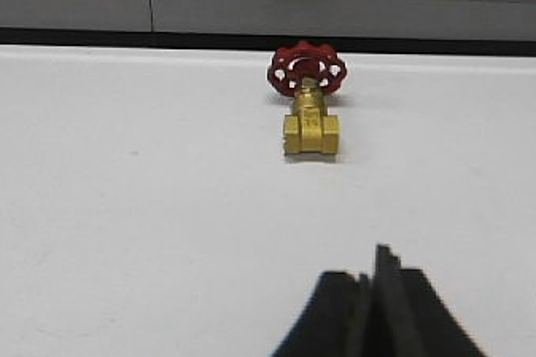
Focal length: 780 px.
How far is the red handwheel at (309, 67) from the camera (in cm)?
52.3
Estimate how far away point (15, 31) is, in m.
0.565
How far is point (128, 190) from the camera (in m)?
0.453
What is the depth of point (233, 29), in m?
0.577
